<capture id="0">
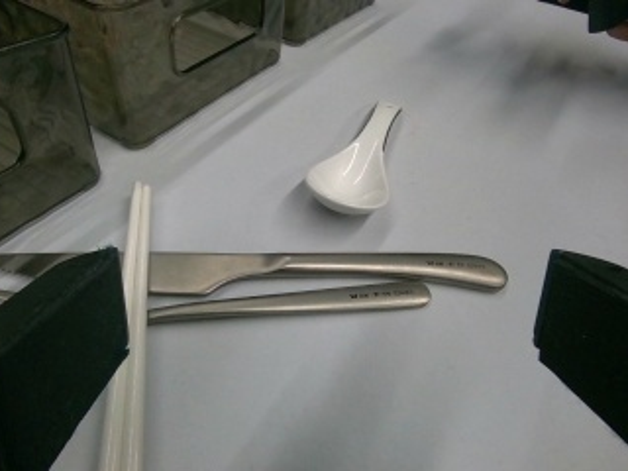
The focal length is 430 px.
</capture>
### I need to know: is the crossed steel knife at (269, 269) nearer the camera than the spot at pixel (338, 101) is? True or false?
True

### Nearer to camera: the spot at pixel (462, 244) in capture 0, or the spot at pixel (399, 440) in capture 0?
The spot at pixel (399, 440) in capture 0

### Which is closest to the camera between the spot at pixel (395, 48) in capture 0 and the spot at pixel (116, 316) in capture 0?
The spot at pixel (116, 316) in capture 0

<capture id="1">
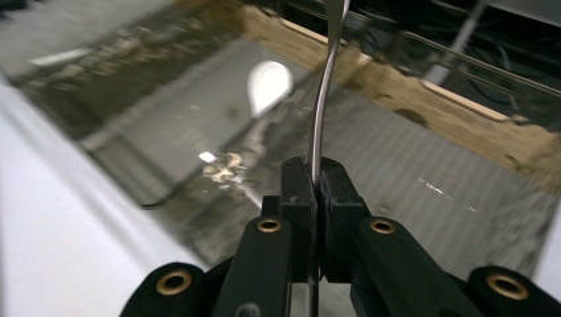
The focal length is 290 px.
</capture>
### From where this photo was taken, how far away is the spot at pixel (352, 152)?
11.0in

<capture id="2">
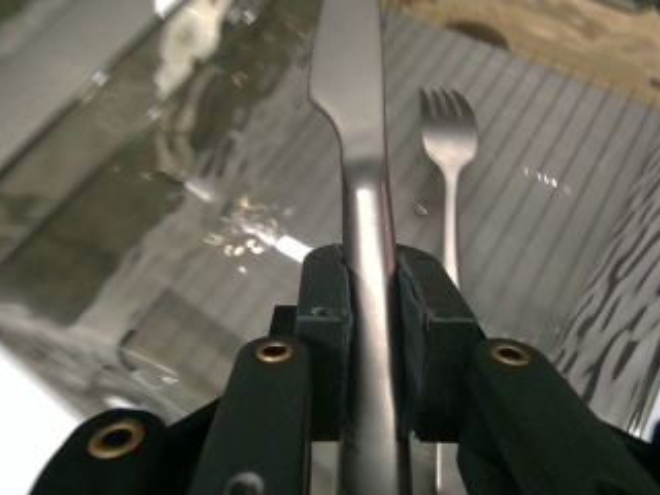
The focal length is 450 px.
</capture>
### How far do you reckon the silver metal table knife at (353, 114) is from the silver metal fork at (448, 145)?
3.1in

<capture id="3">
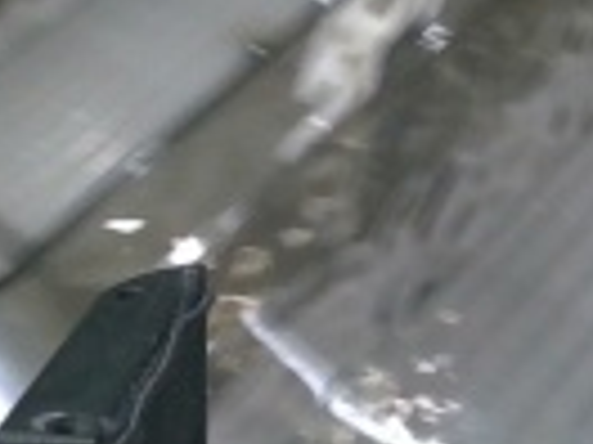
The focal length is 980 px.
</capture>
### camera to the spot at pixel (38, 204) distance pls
11.4in

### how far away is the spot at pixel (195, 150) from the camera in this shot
7.3in

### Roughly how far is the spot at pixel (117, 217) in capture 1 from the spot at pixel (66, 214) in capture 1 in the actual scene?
1.8in

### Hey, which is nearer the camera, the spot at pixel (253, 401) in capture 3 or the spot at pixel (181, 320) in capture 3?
The spot at pixel (181, 320) in capture 3

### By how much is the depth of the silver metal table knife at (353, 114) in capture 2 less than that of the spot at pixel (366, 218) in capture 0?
3.6in

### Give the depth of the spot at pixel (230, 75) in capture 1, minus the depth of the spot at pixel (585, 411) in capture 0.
6.8in

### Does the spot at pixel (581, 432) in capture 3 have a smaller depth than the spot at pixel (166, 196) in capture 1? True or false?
True

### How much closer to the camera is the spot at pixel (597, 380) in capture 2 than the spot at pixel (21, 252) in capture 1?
4.1in

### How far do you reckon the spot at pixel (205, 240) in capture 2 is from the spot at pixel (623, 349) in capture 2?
6.4in

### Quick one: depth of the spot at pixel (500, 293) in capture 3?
9.5in

